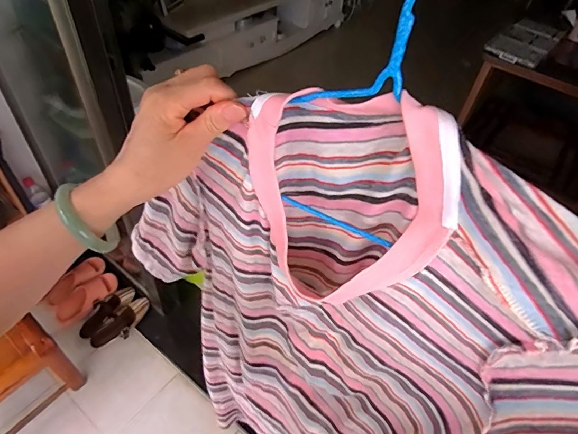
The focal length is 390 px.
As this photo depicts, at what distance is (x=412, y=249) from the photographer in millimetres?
269

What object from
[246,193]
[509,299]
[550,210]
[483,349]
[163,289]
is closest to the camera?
[550,210]

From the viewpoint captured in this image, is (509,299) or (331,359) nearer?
(509,299)

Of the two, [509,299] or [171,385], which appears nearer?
[509,299]

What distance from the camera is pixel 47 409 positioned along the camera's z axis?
1.29 m

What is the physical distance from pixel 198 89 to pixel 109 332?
1.41 m

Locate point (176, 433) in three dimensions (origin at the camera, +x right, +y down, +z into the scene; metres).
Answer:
(-0.372, 0.715, 1.300)

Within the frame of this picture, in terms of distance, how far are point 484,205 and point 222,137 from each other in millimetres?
201

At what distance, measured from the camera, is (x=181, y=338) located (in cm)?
148.4

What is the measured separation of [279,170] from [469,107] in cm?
199.2

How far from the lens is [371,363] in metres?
0.38

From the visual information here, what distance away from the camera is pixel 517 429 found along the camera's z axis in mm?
286

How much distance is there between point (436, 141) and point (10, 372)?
1.29 metres

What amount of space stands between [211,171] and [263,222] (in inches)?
2.56

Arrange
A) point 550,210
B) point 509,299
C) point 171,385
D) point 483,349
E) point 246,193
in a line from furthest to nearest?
point 171,385 → point 246,193 → point 483,349 → point 509,299 → point 550,210

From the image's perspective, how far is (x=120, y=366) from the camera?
1.42 m

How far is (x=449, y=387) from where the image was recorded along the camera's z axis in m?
0.33

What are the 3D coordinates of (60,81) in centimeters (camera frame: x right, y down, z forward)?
(-76.2, -45.0, 131.0)

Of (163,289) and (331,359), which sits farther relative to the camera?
(163,289)

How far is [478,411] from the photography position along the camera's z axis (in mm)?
312

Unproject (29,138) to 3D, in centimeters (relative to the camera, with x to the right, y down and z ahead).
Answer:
(-92.7, -27.9, 140.8)

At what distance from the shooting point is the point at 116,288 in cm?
155.3

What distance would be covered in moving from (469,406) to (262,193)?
0.24 metres
